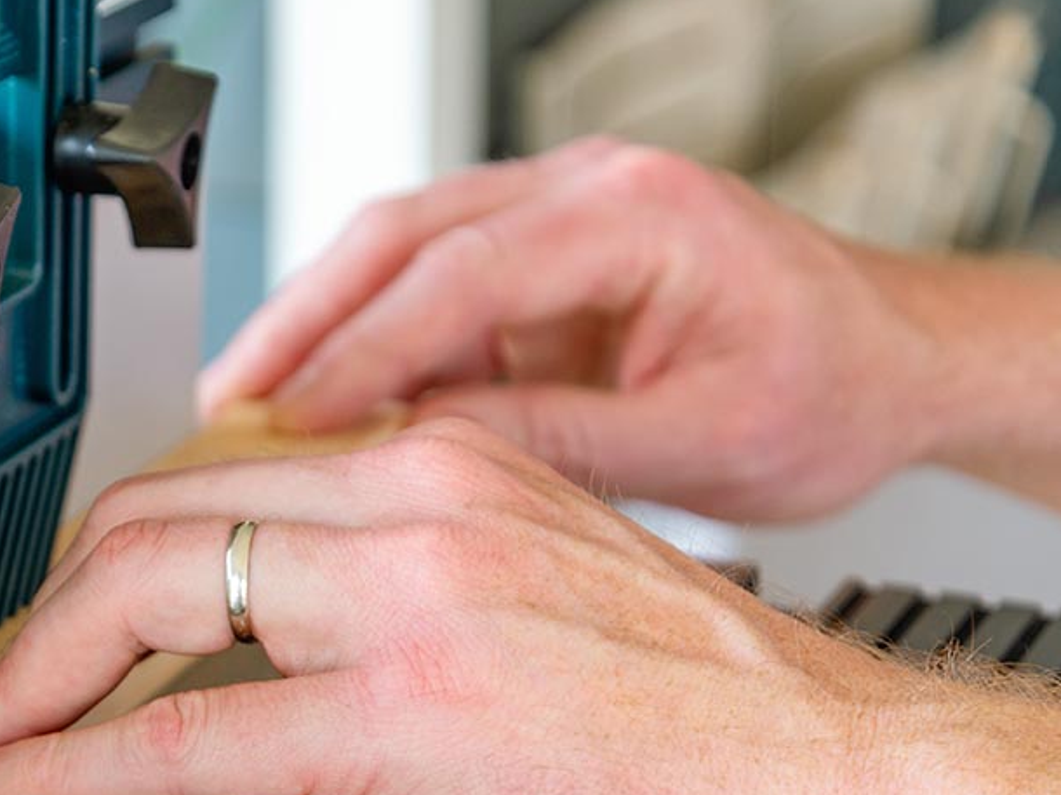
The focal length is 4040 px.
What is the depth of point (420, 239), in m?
0.910
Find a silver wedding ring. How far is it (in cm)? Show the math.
Pixel: (239, 580)
Endpoints: (239, 641), (240, 522)
Size in pixels = √((240 - 239)² + (641 - 522)²) = 119 px
Physical size ≈ 2.0 cm
Depth = focal length · physical size / size in pixels = 4040 · 2.0 / 119 = 67.9 cm
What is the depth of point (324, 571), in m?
0.676
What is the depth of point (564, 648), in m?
0.675
